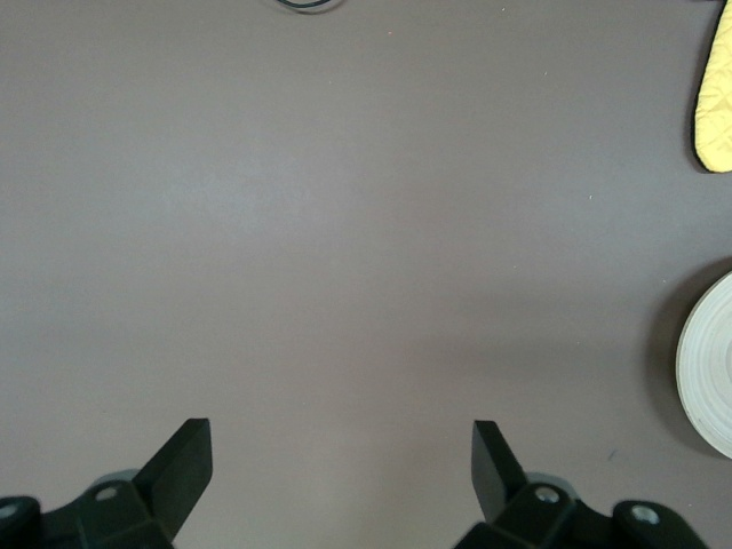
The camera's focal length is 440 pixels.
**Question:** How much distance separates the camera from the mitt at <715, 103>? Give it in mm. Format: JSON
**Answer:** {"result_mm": 582}

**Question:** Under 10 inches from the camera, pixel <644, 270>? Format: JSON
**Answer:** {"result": false}

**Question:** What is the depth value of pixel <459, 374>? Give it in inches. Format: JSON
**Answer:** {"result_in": 25.4}

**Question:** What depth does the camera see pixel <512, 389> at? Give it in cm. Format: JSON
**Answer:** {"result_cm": 64.4}

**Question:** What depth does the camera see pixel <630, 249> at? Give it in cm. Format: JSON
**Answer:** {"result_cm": 61.9}

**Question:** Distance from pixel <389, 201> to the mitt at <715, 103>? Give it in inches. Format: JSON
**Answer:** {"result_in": 17.7}

